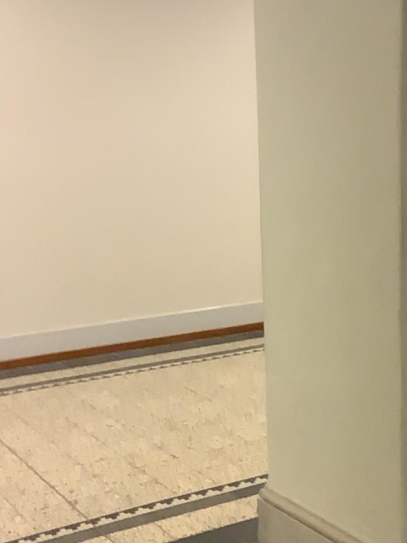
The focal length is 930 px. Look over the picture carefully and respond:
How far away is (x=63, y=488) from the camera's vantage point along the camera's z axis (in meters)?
4.07

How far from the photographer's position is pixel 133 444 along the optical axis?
4.51 metres

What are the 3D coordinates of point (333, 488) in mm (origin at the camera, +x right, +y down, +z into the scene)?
(429, 715, 3004)

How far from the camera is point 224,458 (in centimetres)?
428

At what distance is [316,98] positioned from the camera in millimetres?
2864

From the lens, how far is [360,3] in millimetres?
2606

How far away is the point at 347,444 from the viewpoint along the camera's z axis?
114 inches

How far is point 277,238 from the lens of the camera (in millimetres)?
3077

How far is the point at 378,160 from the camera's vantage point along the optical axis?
8.59 ft

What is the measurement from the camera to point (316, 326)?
2.99 meters
